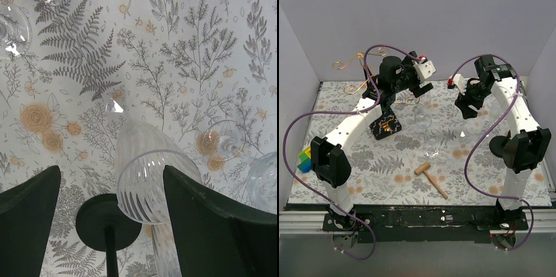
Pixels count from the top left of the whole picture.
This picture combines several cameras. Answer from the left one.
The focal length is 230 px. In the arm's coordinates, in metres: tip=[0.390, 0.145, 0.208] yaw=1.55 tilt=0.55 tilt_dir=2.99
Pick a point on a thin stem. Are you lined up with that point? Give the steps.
Thin stem: pixel (111, 251)
Where the gripper would land: (102, 112)
Offset right in the picture: about 0.008 m
Offset up in the picture: about -0.197 m
Picture right, in the arm's axes = (cos(yaw), sin(yaw)) = (cos(1.55), sin(1.55)) = (0.021, 1.000)
Picture up, in the arm's axes = (-sin(yaw), cos(yaw)) = (-1.000, 0.021)
Move = offset right * picture right + offset up * picture up = 0.008 * (0.021, 1.000) + (-0.197) * (-1.000, 0.021) = (0.197, 0.004) m
New position = tip + move = (0.390, 0.145) + (0.197, 0.004) = (0.587, 0.149) m
Distance to move = sqrt(0.197^2 + 0.004^2) = 0.197 m
Lined up (within 0.02 m)? 0.197 >= 0.02, so no
